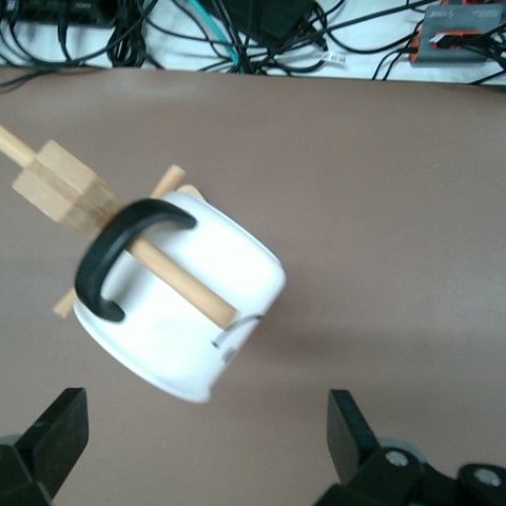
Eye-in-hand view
| horizontal and vertical TCP correction for the black handle located at (x=143, y=213) | left: 2.9 cm, up: 8.0 cm |
| tool tip to the black handle located at (x=143, y=213) along axis | 2.4 cm |
